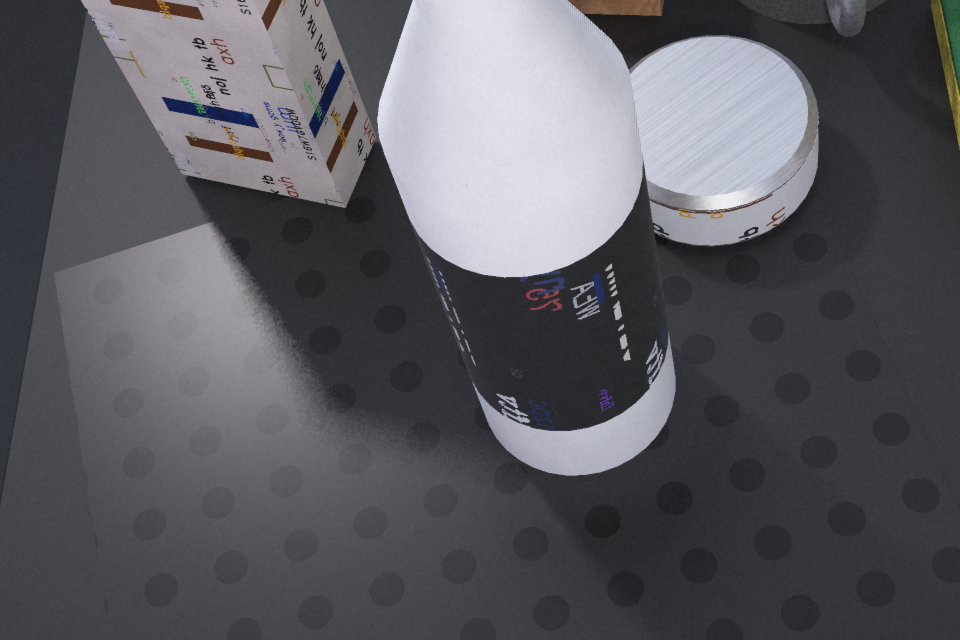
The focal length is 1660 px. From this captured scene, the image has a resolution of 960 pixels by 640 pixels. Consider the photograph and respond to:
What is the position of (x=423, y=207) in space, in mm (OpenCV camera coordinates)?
(-17, -33, 484)

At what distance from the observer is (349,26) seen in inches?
29.83

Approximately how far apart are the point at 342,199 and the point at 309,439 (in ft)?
0.356

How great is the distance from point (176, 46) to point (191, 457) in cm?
16.2

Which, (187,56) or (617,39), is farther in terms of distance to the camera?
(617,39)

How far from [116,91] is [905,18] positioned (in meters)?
0.354

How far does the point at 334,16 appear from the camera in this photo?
762 mm

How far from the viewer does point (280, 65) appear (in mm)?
621

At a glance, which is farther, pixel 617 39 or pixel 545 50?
pixel 617 39

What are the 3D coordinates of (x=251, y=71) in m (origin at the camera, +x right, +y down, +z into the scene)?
(-0.087, -0.095, 0.632)

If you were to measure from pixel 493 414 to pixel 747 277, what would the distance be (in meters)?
0.123

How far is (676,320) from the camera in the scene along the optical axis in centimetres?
65.4

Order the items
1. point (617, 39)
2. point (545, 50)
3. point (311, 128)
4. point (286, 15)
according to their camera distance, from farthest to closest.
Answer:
point (617, 39) → point (311, 128) → point (286, 15) → point (545, 50)

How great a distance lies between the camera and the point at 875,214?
664 mm

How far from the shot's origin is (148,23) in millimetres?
626

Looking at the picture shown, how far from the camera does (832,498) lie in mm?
607

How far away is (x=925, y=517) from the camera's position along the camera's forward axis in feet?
1.961

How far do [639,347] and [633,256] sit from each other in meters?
0.054

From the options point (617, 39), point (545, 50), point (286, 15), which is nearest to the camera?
point (545, 50)

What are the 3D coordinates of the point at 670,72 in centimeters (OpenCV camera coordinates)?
(7.7, -10.0, 66.9)

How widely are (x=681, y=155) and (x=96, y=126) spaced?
0.905 feet

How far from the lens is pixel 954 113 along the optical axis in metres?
0.673

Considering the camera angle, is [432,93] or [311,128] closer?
[432,93]
